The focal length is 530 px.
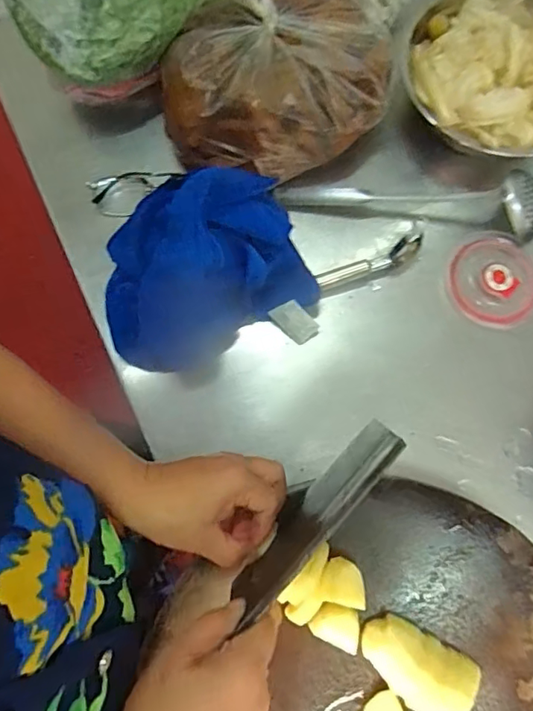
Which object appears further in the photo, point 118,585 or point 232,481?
point 232,481

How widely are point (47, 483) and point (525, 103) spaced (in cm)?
54.4

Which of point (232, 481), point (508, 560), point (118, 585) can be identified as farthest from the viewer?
point (508, 560)

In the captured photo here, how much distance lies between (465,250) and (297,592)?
358 mm

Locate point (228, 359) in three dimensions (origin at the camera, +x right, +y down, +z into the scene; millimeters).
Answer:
(-36, 1, 529)

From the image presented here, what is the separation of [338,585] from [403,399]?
18.3 centimetres

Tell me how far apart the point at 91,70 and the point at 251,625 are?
0.490 m

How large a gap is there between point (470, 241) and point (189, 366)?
1.030 feet

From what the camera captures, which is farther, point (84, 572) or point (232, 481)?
point (232, 481)

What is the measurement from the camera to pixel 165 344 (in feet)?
1.696

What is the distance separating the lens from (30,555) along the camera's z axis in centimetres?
25.0

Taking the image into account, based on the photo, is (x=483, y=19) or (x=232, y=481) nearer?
(x=232, y=481)

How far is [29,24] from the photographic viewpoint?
477 mm

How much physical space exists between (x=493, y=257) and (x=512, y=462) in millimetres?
202

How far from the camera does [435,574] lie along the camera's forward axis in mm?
448

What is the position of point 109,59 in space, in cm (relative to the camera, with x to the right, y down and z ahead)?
(-14.9, -28.6, 49.2)

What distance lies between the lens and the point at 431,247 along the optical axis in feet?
1.769

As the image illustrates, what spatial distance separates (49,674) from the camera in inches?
9.98

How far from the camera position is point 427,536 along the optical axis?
0.454 meters

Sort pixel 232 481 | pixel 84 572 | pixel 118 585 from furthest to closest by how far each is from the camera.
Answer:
pixel 232 481, pixel 118 585, pixel 84 572

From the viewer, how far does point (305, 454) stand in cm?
51.0

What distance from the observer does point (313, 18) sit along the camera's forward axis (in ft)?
1.665

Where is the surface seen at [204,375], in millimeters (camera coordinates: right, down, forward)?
(-58, 16, 527)
